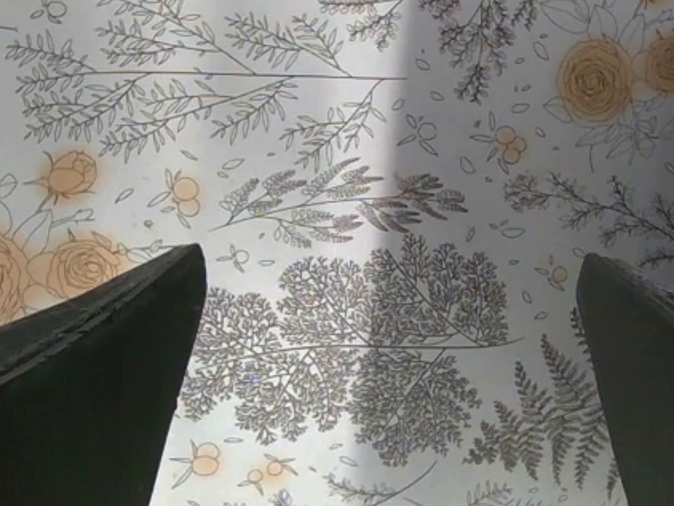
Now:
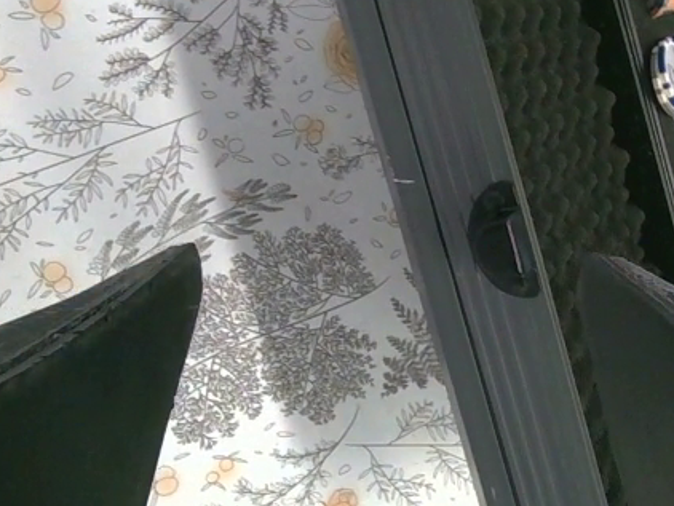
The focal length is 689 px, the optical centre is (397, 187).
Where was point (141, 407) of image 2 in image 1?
on the gripper
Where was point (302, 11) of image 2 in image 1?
[554, 15]
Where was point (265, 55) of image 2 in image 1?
[498, 46]
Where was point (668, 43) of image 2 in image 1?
out of view
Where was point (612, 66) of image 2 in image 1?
out of view
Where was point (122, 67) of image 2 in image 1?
out of view
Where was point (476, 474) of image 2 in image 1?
out of view
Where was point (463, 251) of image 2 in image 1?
out of view
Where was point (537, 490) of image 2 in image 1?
out of view
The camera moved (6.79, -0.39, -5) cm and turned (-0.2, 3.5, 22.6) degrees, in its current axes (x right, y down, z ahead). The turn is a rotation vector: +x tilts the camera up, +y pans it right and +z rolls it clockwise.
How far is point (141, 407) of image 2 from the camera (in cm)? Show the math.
Match in image 1: it moves with the camera, so can't triangulate
Estimated depth ≈ 12.0 cm
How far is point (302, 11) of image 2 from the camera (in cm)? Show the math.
Match in image 1: (554, 15)
Lens distortion: small
Without the rotation = (554, 15) rotated by (0.2, -3.5, -22.6) degrees = (434, -25)
Parallax in x = 434 - 302 = 132 px
Pixels from centre = 434 - 397 = 37 px
Depth = (focal length * move right - pixels from centre * move ahead) / parallax = (689 * 6.79 - 37 * (-5)) / 132 = (4678.31 - (-185)) / 132 = 4863.31 / 132 = 36.8 cm
